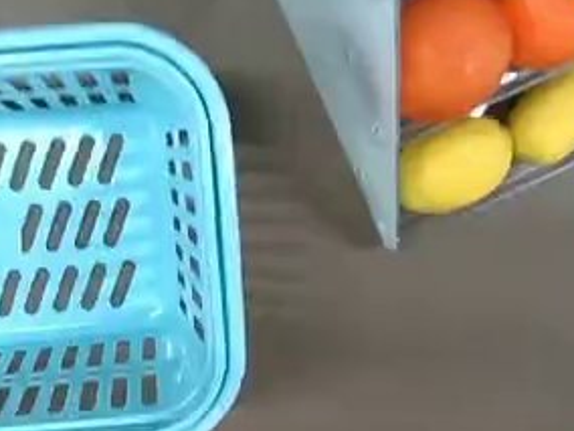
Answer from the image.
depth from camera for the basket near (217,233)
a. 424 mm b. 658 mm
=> a
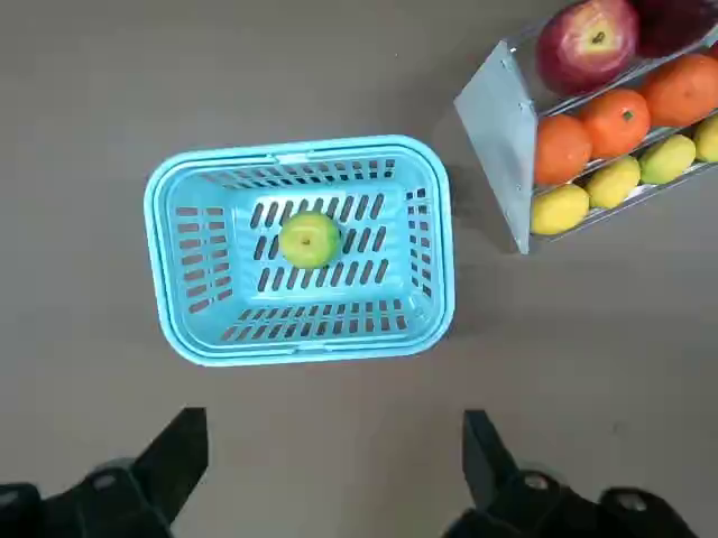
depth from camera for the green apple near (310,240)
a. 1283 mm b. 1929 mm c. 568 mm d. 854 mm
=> c
